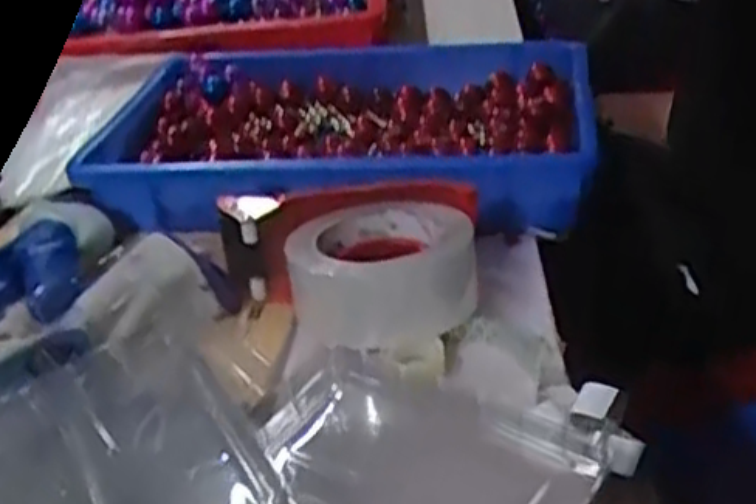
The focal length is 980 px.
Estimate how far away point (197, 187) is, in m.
0.720
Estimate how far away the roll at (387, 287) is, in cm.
59.8
